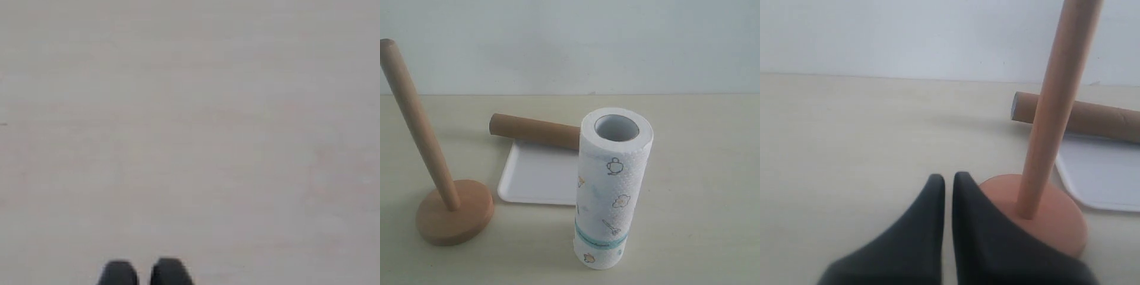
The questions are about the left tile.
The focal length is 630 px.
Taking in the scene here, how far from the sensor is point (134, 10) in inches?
25.17

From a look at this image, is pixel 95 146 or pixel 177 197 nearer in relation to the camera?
pixel 177 197

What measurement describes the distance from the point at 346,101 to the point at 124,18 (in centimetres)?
24.4

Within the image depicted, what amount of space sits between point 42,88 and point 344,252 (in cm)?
27.7

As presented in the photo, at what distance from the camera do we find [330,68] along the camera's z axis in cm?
53.8

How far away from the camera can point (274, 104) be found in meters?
0.493

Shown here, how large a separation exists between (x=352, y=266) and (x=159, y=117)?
0.187 metres

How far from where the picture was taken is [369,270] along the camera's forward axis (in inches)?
13.94

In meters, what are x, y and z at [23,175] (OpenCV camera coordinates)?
(-0.112, 0.022, 0.420)

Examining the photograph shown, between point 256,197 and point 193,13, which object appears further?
point 193,13

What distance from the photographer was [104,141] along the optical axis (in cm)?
45.3

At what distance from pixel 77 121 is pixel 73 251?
0.447 feet

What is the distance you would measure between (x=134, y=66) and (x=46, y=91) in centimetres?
8.1

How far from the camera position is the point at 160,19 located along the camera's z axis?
0.622m

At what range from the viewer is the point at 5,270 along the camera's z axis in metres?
0.351

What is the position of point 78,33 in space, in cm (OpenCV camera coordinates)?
(-10.6, -10.4, 59.7)

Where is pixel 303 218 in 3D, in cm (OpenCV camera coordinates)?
(6.8, 4.6, 38.6)

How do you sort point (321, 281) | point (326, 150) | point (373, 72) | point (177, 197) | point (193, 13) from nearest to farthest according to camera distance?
point (321, 281), point (177, 197), point (326, 150), point (373, 72), point (193, 13)

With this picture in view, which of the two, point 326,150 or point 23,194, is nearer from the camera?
point 23,194

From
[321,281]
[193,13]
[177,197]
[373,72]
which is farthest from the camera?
[193,13]

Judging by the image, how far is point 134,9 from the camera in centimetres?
64.2

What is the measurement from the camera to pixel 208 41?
0.582 meters
